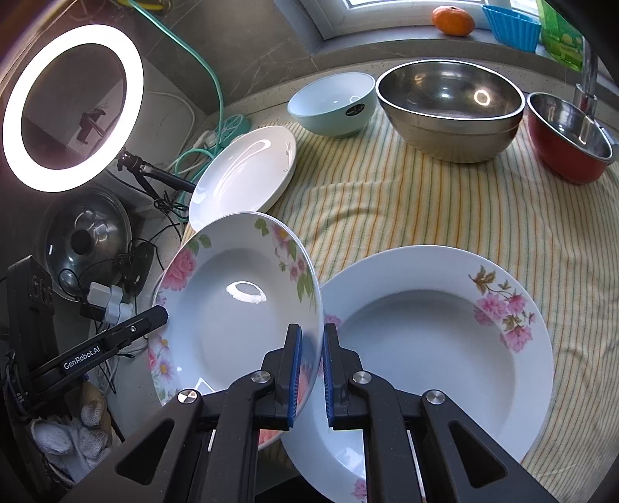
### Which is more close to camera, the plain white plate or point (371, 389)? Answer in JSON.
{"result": "point (371, 389)"}

